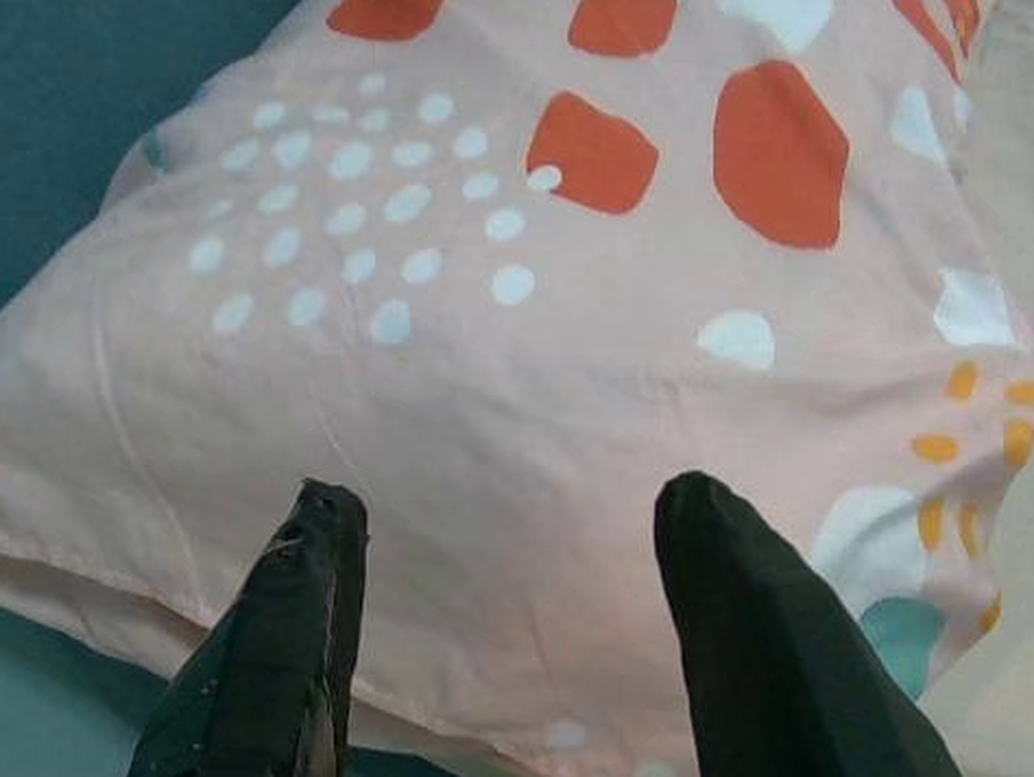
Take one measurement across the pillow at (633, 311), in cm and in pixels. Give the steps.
Actual span ≈ 31.7 cm
Opposite edges: (160, 124), (1024, 466)
Span in the image = √((1024 − 160)² + (466 − 124)²) = 929 px
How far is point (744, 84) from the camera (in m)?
0.30
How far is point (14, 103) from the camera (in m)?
0.35
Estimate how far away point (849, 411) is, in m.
0.25
